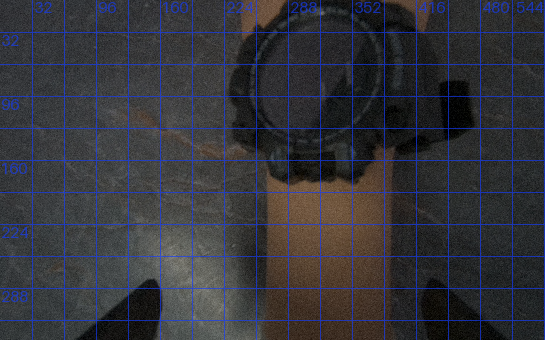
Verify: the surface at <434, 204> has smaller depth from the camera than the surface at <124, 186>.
Yep
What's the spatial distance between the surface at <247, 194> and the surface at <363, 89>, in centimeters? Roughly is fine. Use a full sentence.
The 3D distance between the surface at <247, 194> and the surface at <363, 89> comes to 8 centimetres.
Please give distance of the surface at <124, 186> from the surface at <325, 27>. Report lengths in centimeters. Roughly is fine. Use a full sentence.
The direct distance between the surface at <124, 186> and the surface at <325, 27> works out to 13 centimetres.
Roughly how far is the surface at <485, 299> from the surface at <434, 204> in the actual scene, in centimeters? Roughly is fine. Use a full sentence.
The distance from the surface at <485, 299> to the surface at <434, 204> is 4 centimetres.
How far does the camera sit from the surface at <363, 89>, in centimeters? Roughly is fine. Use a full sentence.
The surface at <363, 89> sits 7 centimetres from the camera.
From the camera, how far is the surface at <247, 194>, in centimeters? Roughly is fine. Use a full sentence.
The depth of the surface at <247, 194> is 14 centimetres.
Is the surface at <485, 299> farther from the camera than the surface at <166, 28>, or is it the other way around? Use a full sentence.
Of the pair the surface at <485, 299> and the surface at <166, 28>, the one farther out is the surface at <166, 28>.
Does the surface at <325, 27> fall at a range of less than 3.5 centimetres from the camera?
Nope
